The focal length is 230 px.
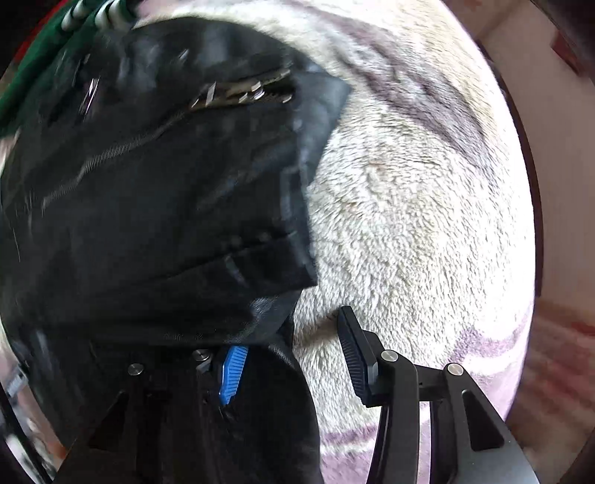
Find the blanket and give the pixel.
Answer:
[408,223]

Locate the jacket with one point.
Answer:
(148, 209)

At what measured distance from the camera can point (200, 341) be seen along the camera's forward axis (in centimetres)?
7.8

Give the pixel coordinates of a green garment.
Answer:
(44, 70)

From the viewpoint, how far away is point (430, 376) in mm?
65
